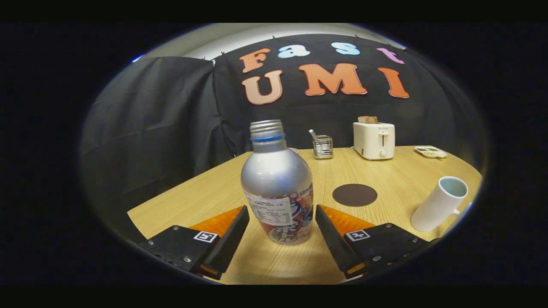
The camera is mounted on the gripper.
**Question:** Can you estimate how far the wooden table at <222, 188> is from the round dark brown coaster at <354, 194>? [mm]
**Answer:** 352mm

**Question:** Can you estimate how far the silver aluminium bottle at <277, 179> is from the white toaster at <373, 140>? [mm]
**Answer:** 438mm

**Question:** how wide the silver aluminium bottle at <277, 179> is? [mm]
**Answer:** 63mm

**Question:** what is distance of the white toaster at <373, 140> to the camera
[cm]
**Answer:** 38.6cm

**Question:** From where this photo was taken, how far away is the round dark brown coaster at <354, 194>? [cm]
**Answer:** 25.0cm

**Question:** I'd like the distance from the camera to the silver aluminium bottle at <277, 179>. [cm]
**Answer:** 10.8cm

